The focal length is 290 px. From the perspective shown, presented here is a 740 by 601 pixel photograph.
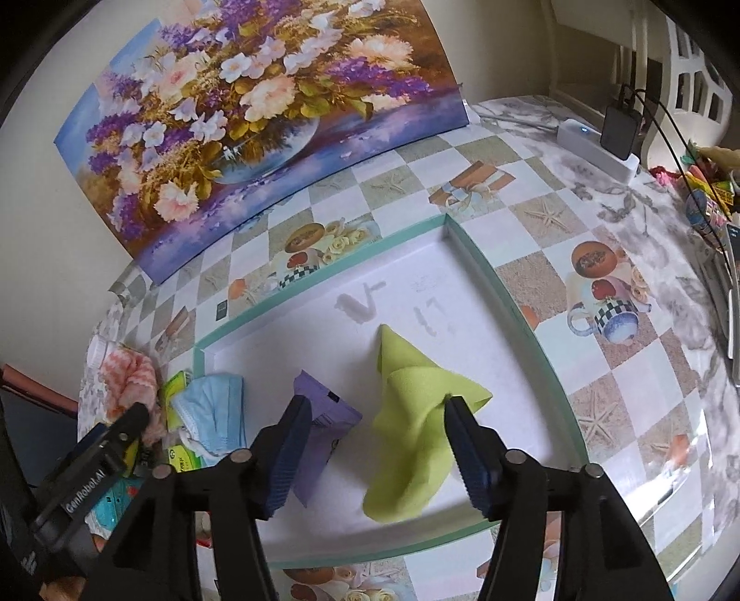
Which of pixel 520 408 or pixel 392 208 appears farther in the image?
pixel 392 208

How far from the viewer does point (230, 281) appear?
1.085 ft

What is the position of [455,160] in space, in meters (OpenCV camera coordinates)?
(0.097, -0.200, 0.292)

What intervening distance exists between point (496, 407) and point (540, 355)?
0.049 metres

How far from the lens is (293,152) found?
1.046 feet

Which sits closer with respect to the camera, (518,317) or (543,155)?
(518,317)

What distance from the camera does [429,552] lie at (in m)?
0.155

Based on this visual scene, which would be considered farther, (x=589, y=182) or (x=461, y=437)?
(x=589, y=182)

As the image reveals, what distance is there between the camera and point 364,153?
13.28 inches

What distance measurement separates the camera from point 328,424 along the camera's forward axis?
0.587ft

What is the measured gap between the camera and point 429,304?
230 mm

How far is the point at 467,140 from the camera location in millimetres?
302

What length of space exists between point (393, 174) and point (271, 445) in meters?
0.325

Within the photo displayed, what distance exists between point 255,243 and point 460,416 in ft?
1.123

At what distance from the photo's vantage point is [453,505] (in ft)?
0.538

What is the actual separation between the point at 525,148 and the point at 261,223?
0.372 meters

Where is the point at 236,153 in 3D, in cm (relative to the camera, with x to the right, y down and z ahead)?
(-18.9, -23.5, 30.0)

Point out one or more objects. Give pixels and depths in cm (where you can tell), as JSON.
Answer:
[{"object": "purple pouch", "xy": [324, 430], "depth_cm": 18.1}, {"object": "green cloth", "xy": [407, 439]}]
